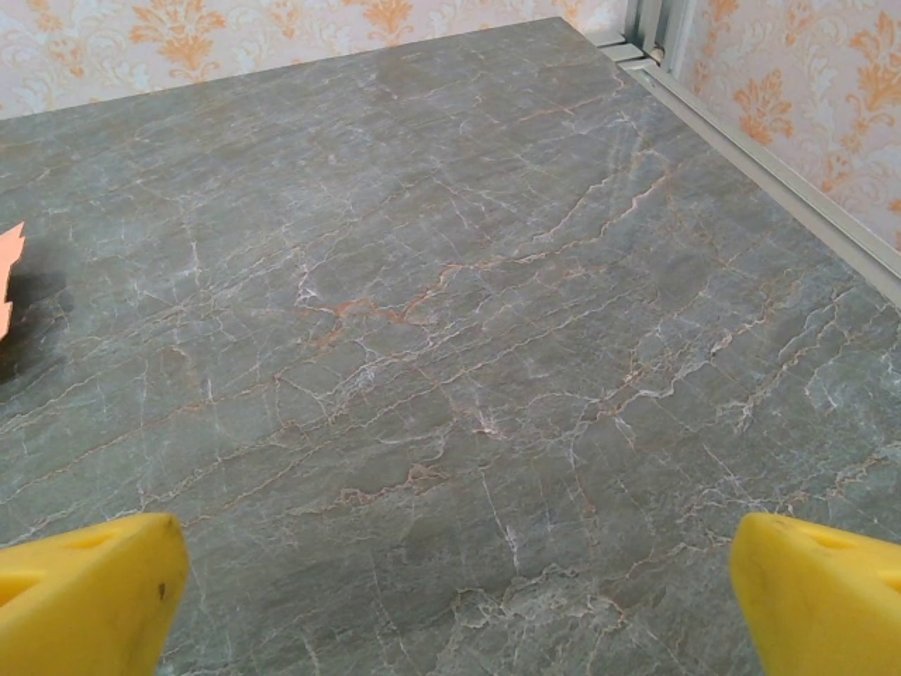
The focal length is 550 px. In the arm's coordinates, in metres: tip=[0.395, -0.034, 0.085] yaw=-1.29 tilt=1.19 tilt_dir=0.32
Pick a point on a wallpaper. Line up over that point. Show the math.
Wallpaper: pixel (803, 73)
Spot straight below the gripper: (481, 643)
Error right in the picture ≈ 0.199 m
Error up in the picture ≈ 0.291 m
Picture right, in the arm's axes = (cos(yaw), sin(yaw)) = (cos(-1.29), sin(-1.29)) = (0.277, -0.961)
Picture up, in the arm's axes = (-sin(yaw), cos(yaw)) = (0.961, 0.277)
Move = error right × picture right + error up × picture up = 0.199 × (0.277, -0.961) + 0.291 × (0.961, 0.277) = (0.335, -0.111) m
Goal = tip + move = (0.395, -0.034) + (0.335, -0.111) = (0.730, -0.145) m
Length of the move = √(0.335² + (-0.111)²) = 0.353 m
Lined up to begin with (within 0.02 m)? 0.353 ≥ 0.02, so no
